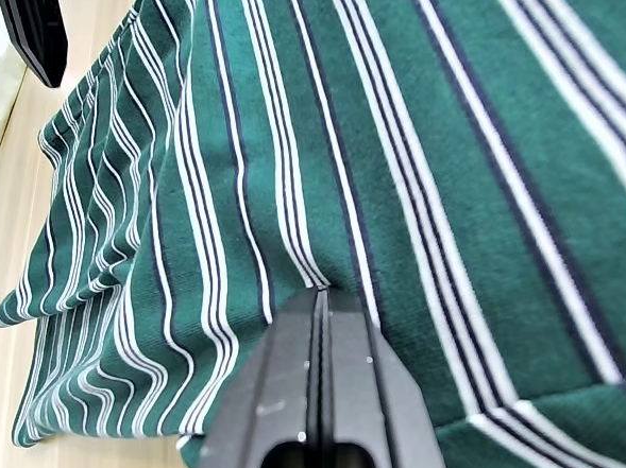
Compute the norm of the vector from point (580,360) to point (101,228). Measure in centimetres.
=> 24.0 cm
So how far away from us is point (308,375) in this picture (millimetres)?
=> 61 mm
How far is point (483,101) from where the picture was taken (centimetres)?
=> 8.0 cm
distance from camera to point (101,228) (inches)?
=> 8.2 in
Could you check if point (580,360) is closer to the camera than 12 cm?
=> yes
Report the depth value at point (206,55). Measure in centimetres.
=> 13.5 cm
